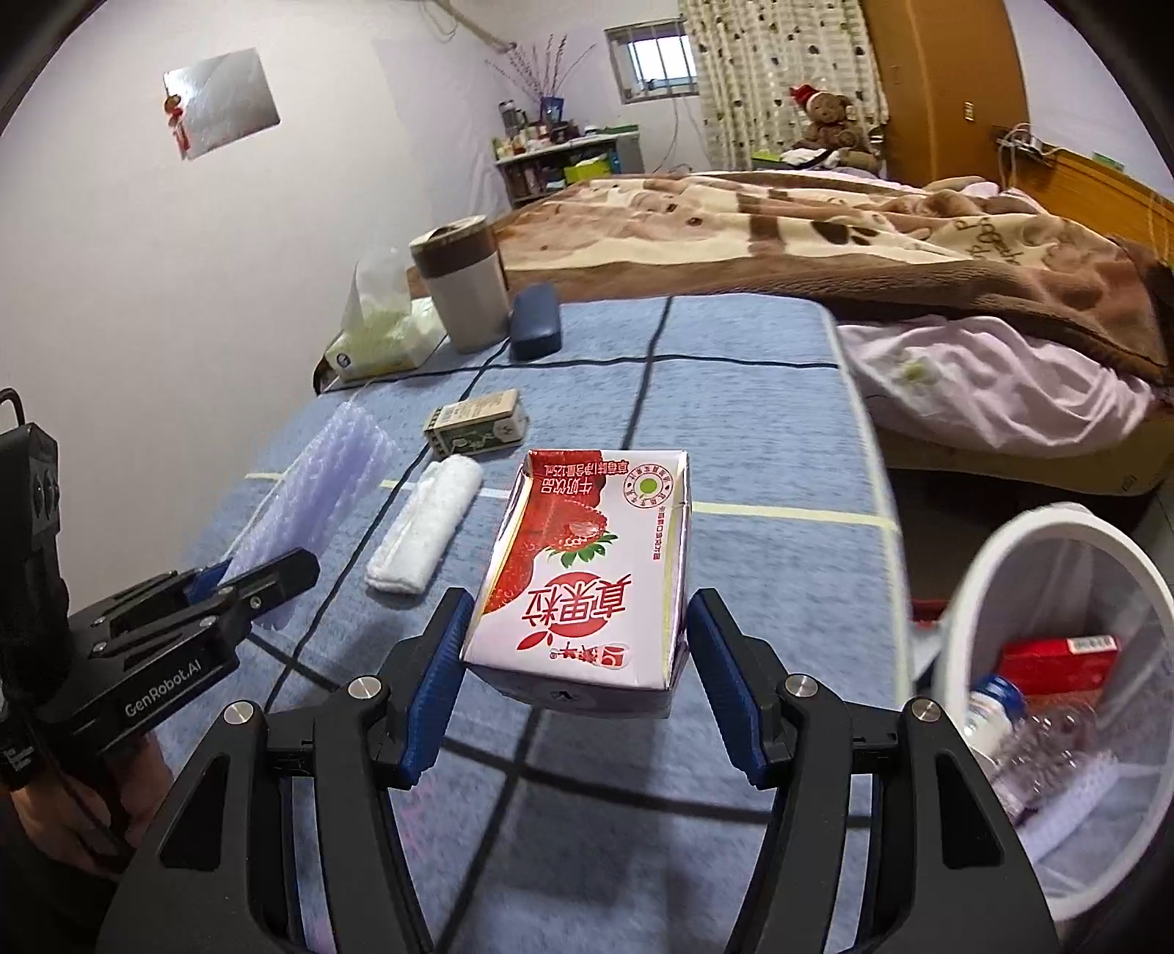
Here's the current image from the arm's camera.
<question>Is the tissue pack closer to the left or right edge of the photo?</question>
<answer>left</answer>
<question>If you covered the half of the photo that does show the tissue pack, which half would stay visible, right or left?</question>
<answer>right</answer>
